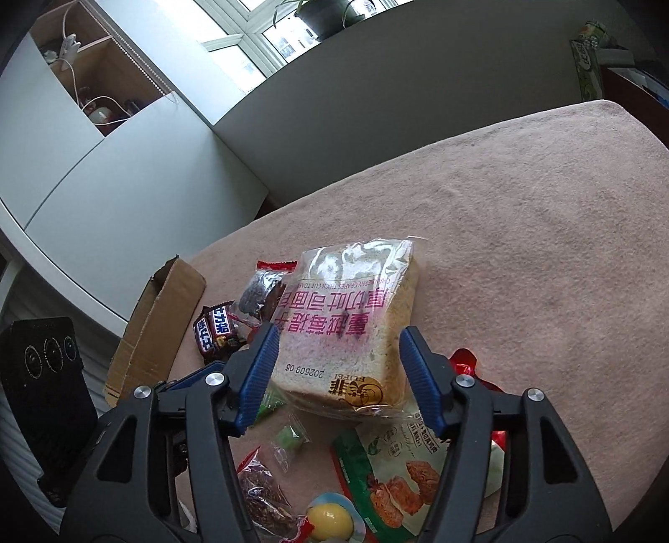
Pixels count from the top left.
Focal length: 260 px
Q: Distance, the point at [420, 247] to the point at [448, 303] (centimeters)?
A: 5.3
Q: Would the point at [420, 247] be farther from the viewpoint than the point at [508, 85]?
A: no
Q: Checking: how far is the point at [311, 328] from the point at [406, 431] (centimeters)?
A: 7.5
Q: Find the depth of the point at [406, 431]. Report lengths in centimeters.
A: 10.2
Q: How do the point at [264, 100] and the point at [311, 328] compare, which is closer to the camera?
A: point at [311, 328]
Q: What's the depth to the point at [399, 189] (centimeters)?
A: 23.7
Q: Depth estimate for the point at [448, 303], please. Report lengths in centimeters.
A: 14.4
